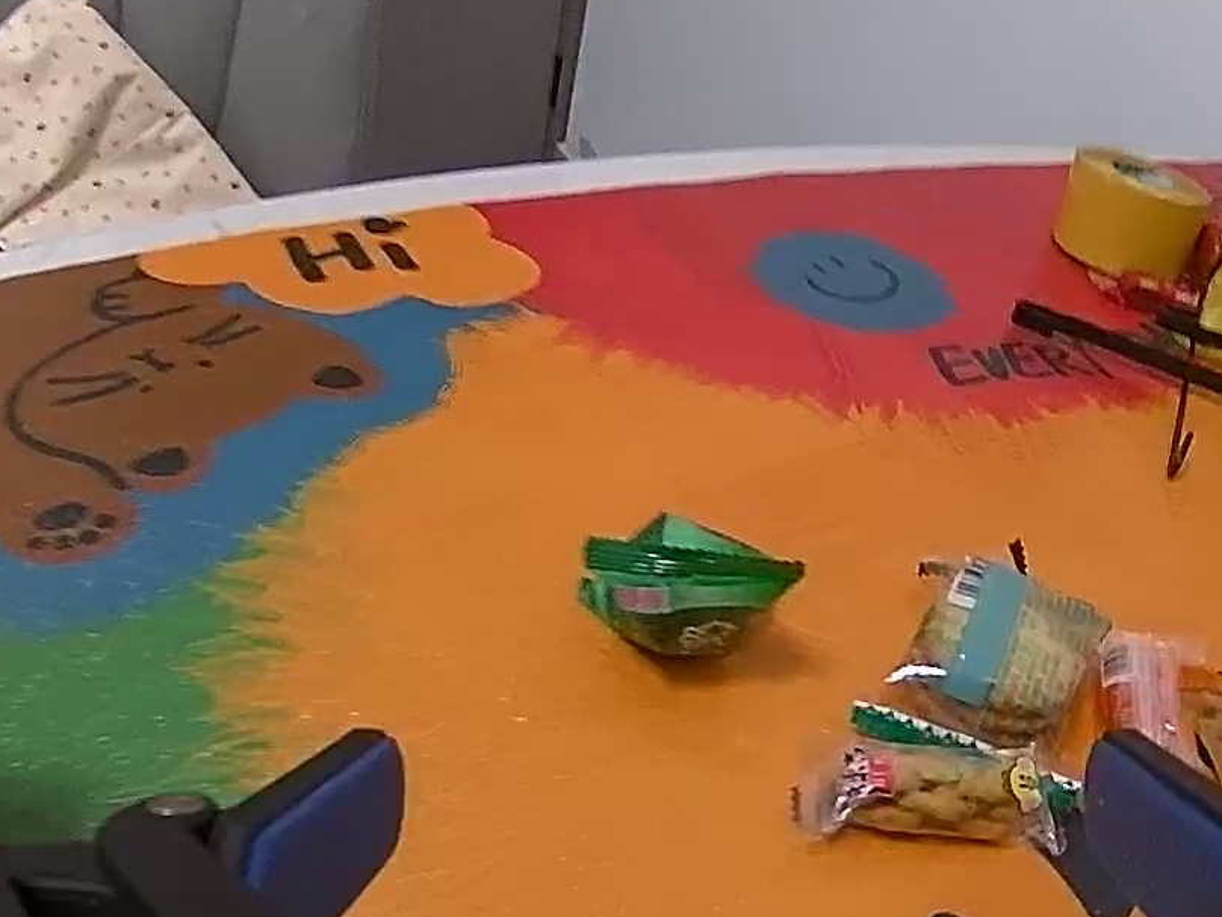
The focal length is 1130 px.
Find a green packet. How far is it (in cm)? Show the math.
Position in the image: (679, 586)
Endpoints: (584, 552), (757, 620)
Apparent size = √((757 - 584)² + (620 - 552)²) = 186 px
True size ≈ 4.7 cm
Distance = focal length · true size / apparent size = 1130 · 4.7 / 186 = 28.6 cm
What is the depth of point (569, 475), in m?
0.36
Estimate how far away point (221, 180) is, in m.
0.85
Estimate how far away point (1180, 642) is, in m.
0.33
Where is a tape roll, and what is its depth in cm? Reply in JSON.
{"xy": [1133, 217], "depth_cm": 55.6}
